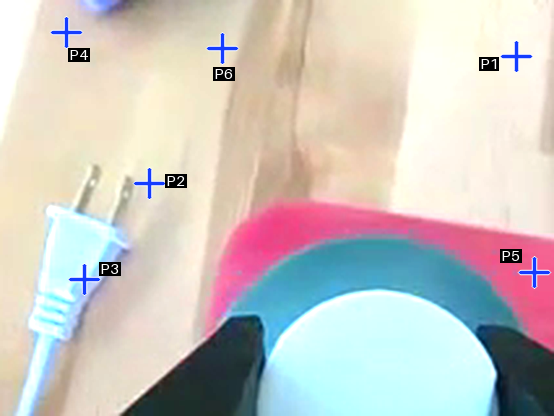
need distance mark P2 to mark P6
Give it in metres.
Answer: Estimated: 0.053 m.
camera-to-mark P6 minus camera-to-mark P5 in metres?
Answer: Mark P6 is farther by 0.081 m.
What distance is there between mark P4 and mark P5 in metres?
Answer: Just about 0.179 m.
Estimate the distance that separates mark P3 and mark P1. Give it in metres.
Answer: About 0.157 m apart.
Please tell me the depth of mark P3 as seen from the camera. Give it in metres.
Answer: The camera is 0.252 m from mark P3.
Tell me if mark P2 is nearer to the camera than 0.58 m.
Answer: yes
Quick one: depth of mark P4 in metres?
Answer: 0.294 m.
